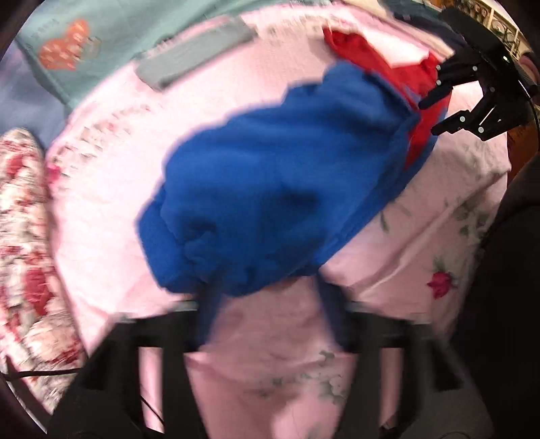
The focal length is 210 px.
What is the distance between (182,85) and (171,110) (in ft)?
0.25

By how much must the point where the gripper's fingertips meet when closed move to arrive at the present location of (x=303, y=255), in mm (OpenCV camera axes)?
(23, -6, 9)

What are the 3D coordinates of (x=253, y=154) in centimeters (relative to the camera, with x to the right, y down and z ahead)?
(-1.4, -5.1, 17.2)

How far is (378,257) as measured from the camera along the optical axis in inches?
6.42

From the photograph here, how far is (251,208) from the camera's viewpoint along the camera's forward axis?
15.0 centimetres

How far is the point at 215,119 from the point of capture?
256 mm

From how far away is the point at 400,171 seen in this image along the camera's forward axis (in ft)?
0.58

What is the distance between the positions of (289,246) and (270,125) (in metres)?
0.12

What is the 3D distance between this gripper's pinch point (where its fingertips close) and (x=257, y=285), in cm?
2.0

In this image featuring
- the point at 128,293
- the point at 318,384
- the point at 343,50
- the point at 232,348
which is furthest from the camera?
the point at 343,50

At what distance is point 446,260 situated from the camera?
146 mm

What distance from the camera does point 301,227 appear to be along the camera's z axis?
0.478 ft

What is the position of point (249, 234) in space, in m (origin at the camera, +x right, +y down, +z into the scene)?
(-0.014, 0.014, 0.143)

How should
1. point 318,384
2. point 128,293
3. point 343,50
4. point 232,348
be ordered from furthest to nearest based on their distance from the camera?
point 343,50 > point 128,293 > point 232,348 > point 318,384

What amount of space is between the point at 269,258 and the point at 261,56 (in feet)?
1.29

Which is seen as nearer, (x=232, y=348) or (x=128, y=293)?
(x=232, y=348)

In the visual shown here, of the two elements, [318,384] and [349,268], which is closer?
[318,384]

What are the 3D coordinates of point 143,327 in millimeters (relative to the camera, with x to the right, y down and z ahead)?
(-50, 45, 62)

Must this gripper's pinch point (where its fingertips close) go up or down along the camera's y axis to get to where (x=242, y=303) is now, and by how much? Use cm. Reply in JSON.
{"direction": "down", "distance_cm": 3.9}

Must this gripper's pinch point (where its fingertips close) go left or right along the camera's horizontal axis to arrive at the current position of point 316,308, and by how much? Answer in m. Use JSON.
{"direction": "right", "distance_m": 0.037}

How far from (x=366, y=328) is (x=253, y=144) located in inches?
6.40

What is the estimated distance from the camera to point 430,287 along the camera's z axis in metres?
0.14

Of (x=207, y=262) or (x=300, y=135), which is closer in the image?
(x=207, y=262)

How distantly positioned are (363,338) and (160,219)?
0.522 ft

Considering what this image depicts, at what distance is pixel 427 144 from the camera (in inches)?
7.18

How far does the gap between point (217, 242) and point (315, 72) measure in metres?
0.33

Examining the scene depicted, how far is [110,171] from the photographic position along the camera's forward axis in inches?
9.44
